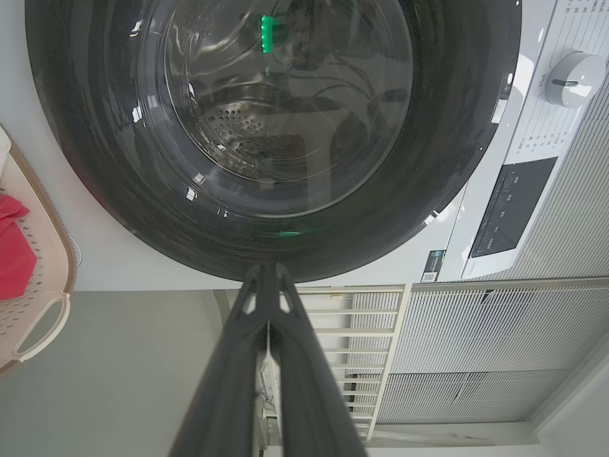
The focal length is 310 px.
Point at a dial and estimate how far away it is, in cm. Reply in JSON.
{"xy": [575, 70], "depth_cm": 31.4}
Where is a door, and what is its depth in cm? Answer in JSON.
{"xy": [115, 190], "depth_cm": 40.1}
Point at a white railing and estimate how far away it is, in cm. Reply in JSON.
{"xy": [368, 331], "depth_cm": 209.6}
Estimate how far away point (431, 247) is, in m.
0.49
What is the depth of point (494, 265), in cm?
50.4
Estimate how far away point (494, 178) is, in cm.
41.2
